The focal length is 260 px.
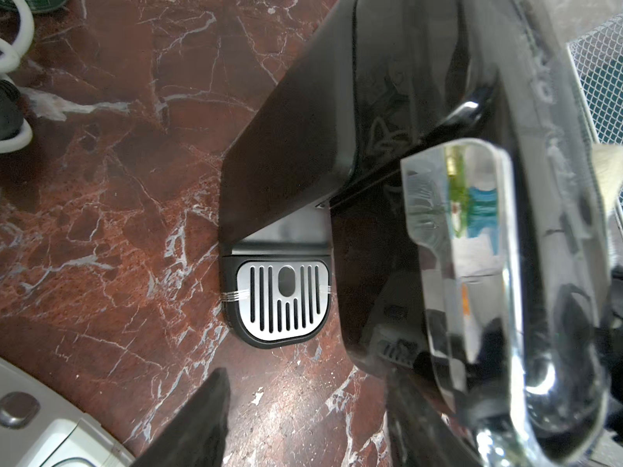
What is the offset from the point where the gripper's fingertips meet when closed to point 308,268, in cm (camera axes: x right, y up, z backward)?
(-0.2, 1.7, -17.4)

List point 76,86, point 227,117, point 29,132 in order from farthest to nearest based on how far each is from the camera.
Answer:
point 227,117 → point 76,86 → point 29,132

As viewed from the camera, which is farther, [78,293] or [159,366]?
[159,366]

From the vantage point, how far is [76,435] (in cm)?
17.1

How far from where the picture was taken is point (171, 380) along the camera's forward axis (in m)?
0.22

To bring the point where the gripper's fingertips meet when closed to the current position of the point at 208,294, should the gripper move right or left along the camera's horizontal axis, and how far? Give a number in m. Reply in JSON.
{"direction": "left", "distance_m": 0.096}

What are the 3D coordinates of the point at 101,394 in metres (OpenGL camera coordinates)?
(-0.159, -0.114, -0.196)

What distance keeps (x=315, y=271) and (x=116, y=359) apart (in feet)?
0.59

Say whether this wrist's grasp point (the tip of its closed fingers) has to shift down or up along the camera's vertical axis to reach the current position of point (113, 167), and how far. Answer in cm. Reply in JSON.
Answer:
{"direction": "up", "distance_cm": 10.3}

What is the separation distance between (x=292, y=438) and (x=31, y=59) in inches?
15.31

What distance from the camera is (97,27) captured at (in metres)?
0.23

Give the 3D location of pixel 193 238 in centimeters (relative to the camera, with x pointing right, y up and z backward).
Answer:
(-11.2, -0.4, -24.6)

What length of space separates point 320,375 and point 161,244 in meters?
0.21

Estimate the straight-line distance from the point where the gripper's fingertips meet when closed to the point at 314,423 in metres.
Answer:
0.24

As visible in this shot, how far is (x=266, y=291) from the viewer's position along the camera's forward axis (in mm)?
250

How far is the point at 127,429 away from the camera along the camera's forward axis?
0.20 metres

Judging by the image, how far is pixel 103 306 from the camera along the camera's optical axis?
204mm

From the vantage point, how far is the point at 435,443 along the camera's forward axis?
6.1cm

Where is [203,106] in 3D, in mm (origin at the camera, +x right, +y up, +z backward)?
(-113, 124, -269)

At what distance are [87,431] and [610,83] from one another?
547 millimetres

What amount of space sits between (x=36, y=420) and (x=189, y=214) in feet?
0.54

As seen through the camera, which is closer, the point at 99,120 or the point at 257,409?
the point at 99,120

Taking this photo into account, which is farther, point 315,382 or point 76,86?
point 315,382

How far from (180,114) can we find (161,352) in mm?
207

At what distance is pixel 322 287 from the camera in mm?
281

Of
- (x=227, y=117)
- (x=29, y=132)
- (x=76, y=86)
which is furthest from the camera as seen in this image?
(x=227, y=117)

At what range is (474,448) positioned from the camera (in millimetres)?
80
